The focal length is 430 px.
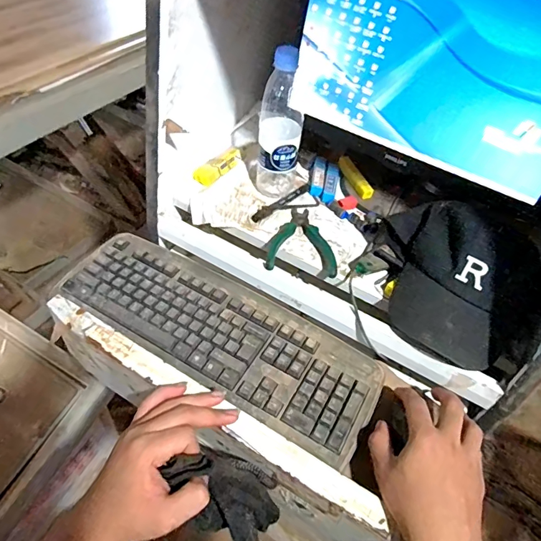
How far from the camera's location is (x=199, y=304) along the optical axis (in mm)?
593

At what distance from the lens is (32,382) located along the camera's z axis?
0.805 metres

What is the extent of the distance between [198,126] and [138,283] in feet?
0.862

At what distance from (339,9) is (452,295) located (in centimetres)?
42.8

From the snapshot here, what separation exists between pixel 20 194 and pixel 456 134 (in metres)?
2.377

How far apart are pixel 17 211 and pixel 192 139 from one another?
191.7 cm

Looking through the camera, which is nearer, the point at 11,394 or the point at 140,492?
the point at 140,492

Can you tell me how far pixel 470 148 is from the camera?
2.041 ft

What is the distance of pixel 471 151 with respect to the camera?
0.623 m

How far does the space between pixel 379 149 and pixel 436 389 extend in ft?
1.264

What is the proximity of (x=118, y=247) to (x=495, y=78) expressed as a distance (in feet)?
1.896

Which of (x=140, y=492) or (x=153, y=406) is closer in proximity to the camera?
(x=140, y=492)

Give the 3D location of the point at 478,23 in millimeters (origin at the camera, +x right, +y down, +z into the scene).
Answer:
(265, -313, 543)

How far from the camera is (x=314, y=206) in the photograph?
0.702 meters

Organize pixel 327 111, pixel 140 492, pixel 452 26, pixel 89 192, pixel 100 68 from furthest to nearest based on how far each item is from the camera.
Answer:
pixel 89 192 → pixel 100 68 → pixel 327 111 → pixel 452 26 → pixel 140 492

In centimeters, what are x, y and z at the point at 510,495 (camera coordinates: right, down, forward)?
(86.6, 81.2, 154.3)

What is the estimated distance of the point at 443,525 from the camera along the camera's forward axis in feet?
1.227

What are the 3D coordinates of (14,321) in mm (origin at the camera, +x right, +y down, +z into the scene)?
(-501, 101, 838)

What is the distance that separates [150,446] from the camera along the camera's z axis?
397 millimetres

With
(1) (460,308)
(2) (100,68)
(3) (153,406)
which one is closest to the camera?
(3) (153,406)

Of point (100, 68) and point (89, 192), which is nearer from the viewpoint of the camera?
point (100, 68)

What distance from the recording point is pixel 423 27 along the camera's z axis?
1.874ft

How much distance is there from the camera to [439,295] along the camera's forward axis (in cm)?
51.6
